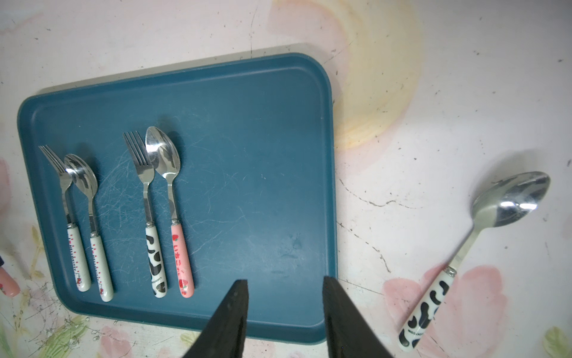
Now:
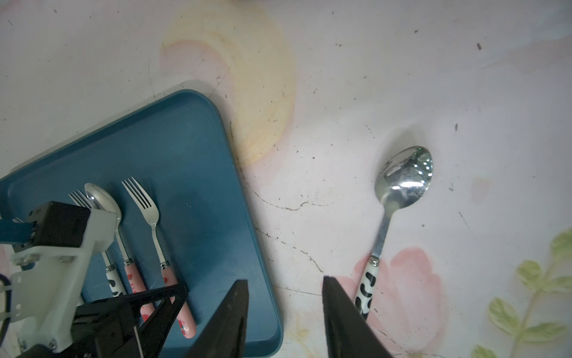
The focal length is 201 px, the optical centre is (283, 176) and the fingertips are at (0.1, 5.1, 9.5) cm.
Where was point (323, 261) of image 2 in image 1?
[393, 262]
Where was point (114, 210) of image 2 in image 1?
[173, 164]
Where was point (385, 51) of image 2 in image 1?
[521, 72]
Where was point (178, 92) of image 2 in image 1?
[290, 54]
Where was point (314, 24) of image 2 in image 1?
[456, 25]
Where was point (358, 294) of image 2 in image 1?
[425, 300]
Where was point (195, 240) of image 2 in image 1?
[261, 213]
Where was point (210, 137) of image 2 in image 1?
[308, 111]
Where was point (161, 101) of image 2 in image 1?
[265, 59]
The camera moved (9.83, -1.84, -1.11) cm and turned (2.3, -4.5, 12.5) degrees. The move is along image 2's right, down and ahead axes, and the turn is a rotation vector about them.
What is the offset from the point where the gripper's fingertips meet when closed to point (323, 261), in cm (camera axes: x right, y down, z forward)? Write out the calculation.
In image 1: (393, 262)
Lens distortion: small
Corrected for the turn = (393, 262) rotated by (-2.3, 4.5, -12.5) degrees = (435, 247)
Disparity in x = 435 - 323 = 112 px
Pixels from centre = 435 - 283 = 152 px
Depth = (focal length · move right - pixels from centre · move ahead) / disparity = (201 · 9.83 - 152 · (-1.11)) / 112 = (1975.83 - (-168.72)) / 112 = 2144.55 / 112 = 19.1 cm
Right of the camera ≈ 3.8 cm
Down from the camera ≈ 7.6 cm
From the fingertips = (right, down, depth) - fingertips = (3.8, 7.6, 19.1) - (0.1, 5.1, 9.5) = (3.7, 2.5, 9.6) cm
Would the fingertips close on that exact spot? no
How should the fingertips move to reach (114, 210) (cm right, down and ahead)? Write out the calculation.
In image 1: (173, 164)
Lens distortion: small
Corrected for the turn = (173, 164) rotated by (-2.3, 4.5, -12.5) degrees = (193, 194)
Disparity in x = 193 - 114 = 79 px
Pixels from centre = 193 - 283 = -90 px
Depth = (focal length · move right - pixels from centre · move ahead) / disparity = (201 · 9.83 - (-90) · (-1.11)) / 79 = (1975.83 - 99.9) / 79 = 1875.93 / 79 = 23.7 cm
Right of the camera ≈ -20.0 cm
Down from the camera ≈ 3.9 cm
From the fingertips = (right, down, depth) - fingertips = (-20.0, 3.9, 23.7) - (0.1, 5.1, 9.5) = (-20.1, -1.2, 14.2) cm
Would the fingertips close on that exact spot? no
